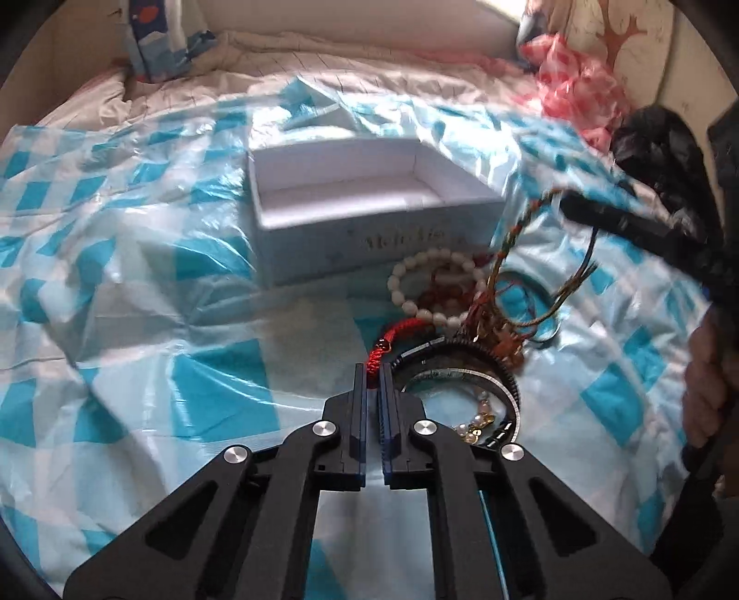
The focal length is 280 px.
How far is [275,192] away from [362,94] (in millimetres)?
392

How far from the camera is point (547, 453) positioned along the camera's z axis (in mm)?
120

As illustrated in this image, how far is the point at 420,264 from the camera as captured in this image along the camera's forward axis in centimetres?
19.2

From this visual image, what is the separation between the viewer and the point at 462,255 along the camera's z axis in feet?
0.65

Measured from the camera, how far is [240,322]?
156 millimetres

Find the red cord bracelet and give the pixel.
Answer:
(375,358)

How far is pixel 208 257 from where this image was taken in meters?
0.16

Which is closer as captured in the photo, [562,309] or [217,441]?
[217,441]

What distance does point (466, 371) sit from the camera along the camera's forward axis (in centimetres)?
14.9

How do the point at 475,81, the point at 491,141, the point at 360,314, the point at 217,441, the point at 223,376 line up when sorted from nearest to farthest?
1. the point at 217,441
2. the point at 223,376
3. the point at 360,314
4. the point at 491,141
5. the point at 475,81

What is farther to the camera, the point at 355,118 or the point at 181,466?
the point at 355,118

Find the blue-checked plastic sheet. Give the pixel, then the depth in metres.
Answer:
(138,277), 0.140 metres

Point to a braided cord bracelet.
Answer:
[507,245]

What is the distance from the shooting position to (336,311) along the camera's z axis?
173 millimetres

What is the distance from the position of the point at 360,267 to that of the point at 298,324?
2.13 inches

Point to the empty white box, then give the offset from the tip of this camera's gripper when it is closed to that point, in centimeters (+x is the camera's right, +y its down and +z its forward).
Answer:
[369, 193], offset (0.2, -13.7, 13.0)

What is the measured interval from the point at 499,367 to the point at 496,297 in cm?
7.1

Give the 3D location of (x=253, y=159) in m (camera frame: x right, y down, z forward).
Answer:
(-0.104, -0.129, 0.223)

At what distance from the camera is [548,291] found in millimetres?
210

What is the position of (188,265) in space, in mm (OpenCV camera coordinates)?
(-117, -23, 159)

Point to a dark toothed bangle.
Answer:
[485, 365]

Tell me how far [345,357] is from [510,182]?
0.25 metres
